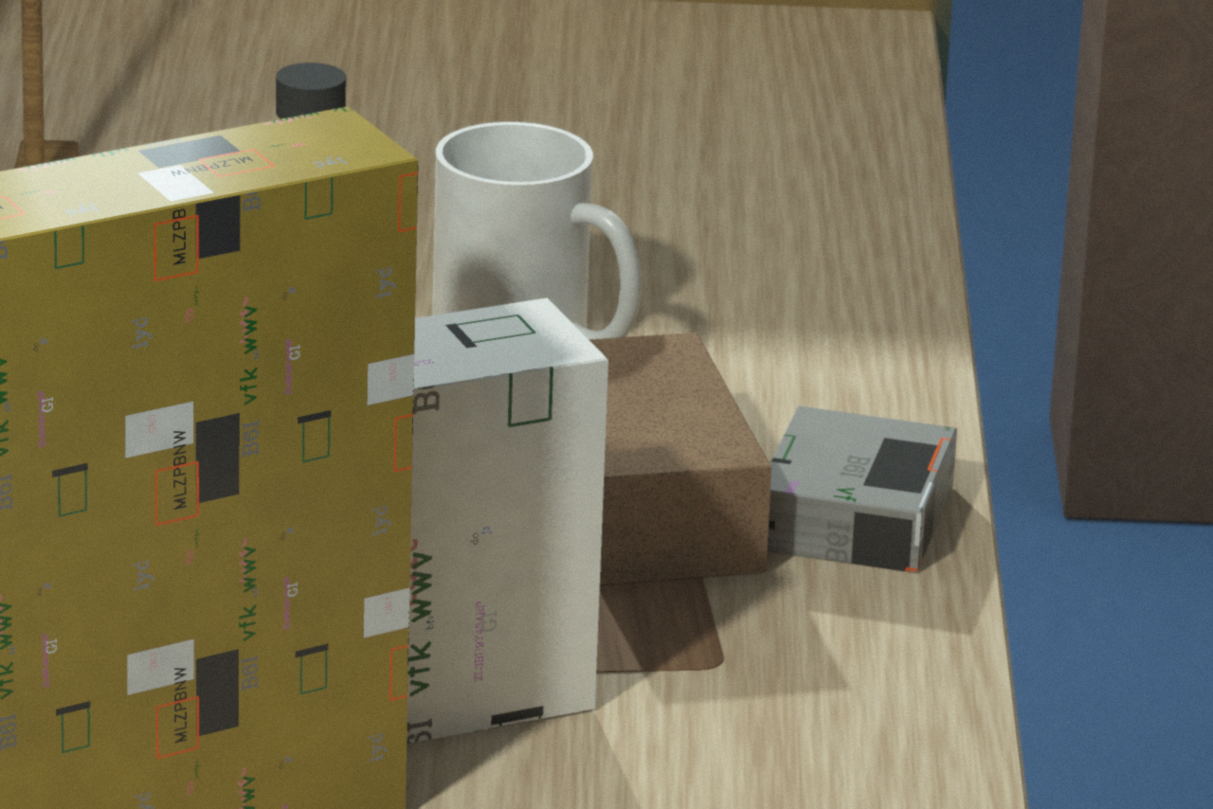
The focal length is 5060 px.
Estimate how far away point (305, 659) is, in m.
2.006
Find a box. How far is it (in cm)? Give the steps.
Pixel: (859, 488)
Endpoints: (771, 477), (946, 502)
Apparent size = √((946 − 771)² + (502 − 477)²) = 177 px
Physical size ≈ 8.5 cm
Distance = focal length × physical size ÷ apparent size = 5060 × 8.5 ÷ 177 = 243.0 cm
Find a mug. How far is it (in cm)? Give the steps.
Pixel: (523, 224)
Endpoints: (434, 228), (628, 232)
Apparent size = √((628 − 434)² + (232 − 228)²) = 194 px
Physical size ≈ 9.5 cm
Distance = focal length × physical size ÷ apparent size = 5060 × 9.5 ÷ 194 = 247.8 cm
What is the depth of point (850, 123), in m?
2.732
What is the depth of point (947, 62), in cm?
289.7
